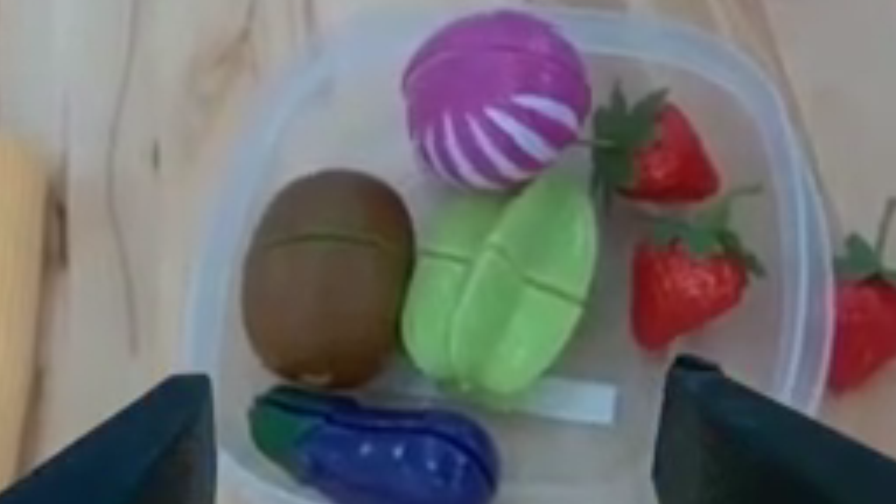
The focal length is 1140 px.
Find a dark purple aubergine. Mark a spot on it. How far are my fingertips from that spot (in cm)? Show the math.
Where the fingertips would meet: pixel (428, 420), depth: about 11.0 cm
Dark purple aubergine: pixel (400, 460), depth: about 30.2 cm
Ahead = object depth - fingertip depth = 30.2 - 11.0 = 19.2 cm
Right of the fingertips: about 1.1 cm
Down from the fingertips: about 4.4 cm
Straight-line distance = sqrt(ahead^2 + right^2 + down^2) = sqrt(19.2^2 + 1.1^2 + 4.4^2) = 19.7 cm
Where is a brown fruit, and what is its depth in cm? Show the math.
Location: (330, 243)
Edges: (305, 384), (344, 171)
Size in the image = sqrt((344 - 305)^2 + (384 - 171)^2) = 217 px
Actual size: about 6.4 cm
Distance = focal length * actual size / size in the image = 1140 * 6.4 / 217 = 33.6 cm
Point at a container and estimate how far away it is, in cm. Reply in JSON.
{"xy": [586, 432], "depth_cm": 32.9}
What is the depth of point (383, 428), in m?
0.31
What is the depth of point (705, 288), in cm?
31.5
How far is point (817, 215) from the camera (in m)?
0.30
